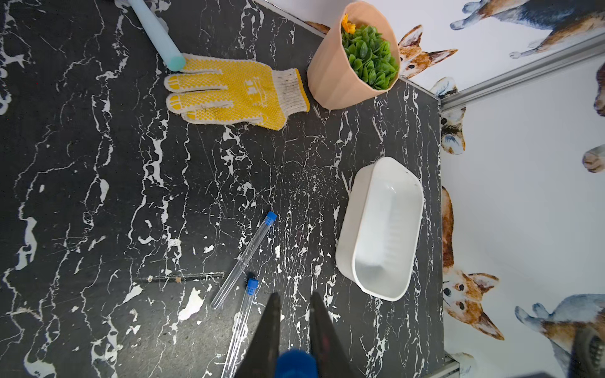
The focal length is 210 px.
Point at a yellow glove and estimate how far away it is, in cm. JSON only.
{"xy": [235, 91], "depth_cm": 33.4}
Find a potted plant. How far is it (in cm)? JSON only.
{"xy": [354, 59], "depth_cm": 32.9}
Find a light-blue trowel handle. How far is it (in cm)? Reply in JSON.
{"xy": [157, 33], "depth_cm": 28.2}
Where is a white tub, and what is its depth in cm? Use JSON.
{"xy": [382, 228], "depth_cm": 49.0}
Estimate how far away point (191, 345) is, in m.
0.295
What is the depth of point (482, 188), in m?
0.609
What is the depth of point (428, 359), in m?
0.538
